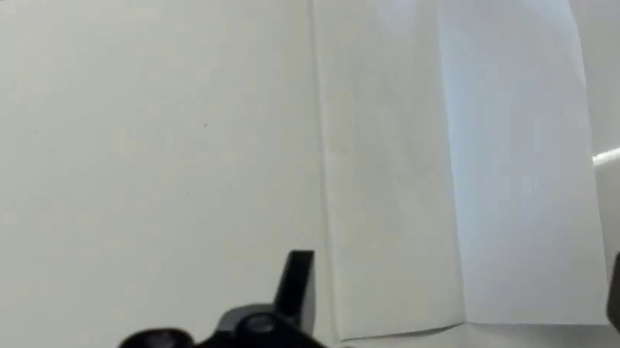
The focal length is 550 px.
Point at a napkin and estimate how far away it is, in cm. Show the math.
Location: (390, 162)
Edge pixels: (322, 139), (588, 120)
Span in pixels = √((588 − 322)² + (139 − 120)²) = 267 px
Actual span ≈ 15.1 cm
Depth = focal length × actual span / span in pixels = 550 × 15.1 / 267 = 31.1 cm
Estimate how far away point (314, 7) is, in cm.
31.1
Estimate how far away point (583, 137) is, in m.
0.31
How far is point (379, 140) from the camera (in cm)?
31.5
